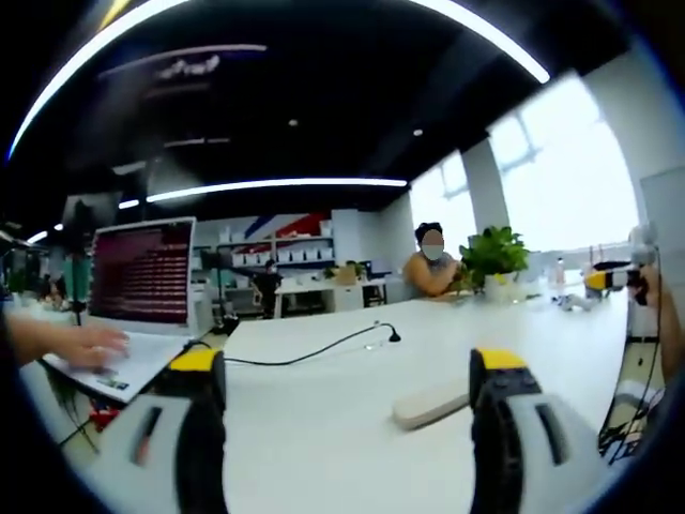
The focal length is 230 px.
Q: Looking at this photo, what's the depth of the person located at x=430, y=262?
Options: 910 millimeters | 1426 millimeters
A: 1426 millimeters
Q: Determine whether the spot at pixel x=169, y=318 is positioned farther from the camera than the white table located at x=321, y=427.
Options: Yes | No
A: Yes
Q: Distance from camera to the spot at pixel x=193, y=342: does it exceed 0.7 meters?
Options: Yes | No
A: No
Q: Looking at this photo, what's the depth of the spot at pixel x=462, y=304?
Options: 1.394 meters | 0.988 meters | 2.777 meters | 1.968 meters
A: 0.988 meters
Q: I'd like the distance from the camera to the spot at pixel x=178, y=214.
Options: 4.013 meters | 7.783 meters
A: 4.013 meters
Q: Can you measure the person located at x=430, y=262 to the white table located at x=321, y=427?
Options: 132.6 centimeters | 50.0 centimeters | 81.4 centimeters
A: 132.6 centimeters
